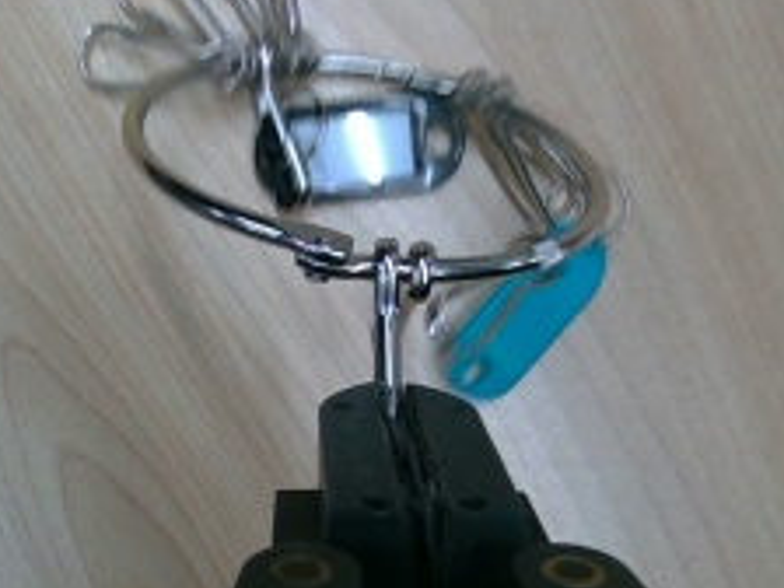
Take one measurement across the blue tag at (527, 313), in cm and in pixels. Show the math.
Actual size ≈ 1.7 cm
Edges: (501, 289), (555, 338)
Size in pixels = √((555 − 501)² + (338 − 289)²) = 73 px
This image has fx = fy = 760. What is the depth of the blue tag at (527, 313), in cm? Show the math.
Depth = focal length × actual size / size in pixels = 760 × 1.7 / 73 = 17.7 cm
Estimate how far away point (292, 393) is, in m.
0.176
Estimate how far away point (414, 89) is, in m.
0.172
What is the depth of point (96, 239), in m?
0.170
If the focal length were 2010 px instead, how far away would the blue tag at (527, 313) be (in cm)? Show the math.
Depth = focal length × actual size / size in pixels = 2010 × 1.7 / 73 = 46.8 cm
